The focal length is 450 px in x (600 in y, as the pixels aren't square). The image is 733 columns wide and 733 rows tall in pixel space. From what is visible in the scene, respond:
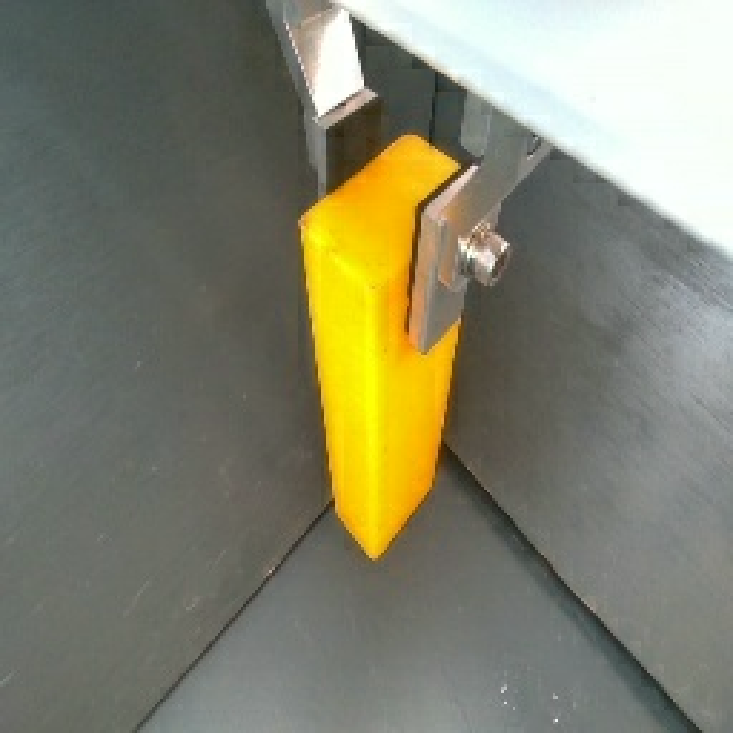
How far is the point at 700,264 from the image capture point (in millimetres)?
201

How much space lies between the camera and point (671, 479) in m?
0.20

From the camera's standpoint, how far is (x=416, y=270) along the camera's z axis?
131mm

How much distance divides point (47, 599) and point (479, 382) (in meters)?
0.21

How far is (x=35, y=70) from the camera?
161 mm

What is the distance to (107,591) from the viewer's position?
187mm

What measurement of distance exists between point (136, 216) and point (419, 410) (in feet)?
0.44

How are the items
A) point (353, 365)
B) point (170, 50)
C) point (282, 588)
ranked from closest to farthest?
1. point (353, 365)
2. point (170, 50)
3. point (282, 588)

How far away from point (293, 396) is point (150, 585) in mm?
90

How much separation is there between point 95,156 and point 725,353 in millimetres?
272

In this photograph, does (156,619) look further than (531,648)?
No

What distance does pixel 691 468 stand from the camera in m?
0.20

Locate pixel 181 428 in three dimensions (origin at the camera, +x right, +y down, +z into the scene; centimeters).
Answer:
(-7.8, 1.9, 19.9)

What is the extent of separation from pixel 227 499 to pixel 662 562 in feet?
0.67

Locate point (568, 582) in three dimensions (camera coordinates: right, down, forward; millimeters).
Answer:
(107, 81, 226)

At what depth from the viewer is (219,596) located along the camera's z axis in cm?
21.4

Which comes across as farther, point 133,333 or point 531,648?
point 531,648

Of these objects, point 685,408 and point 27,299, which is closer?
point 27,299

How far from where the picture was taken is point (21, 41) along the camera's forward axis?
158 mm

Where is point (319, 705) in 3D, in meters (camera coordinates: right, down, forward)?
(-0.018, 0.120, 0.211)

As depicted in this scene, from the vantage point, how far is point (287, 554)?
233mm

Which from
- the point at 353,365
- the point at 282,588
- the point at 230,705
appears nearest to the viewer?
the point at 353,365

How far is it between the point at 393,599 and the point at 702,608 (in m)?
0.14
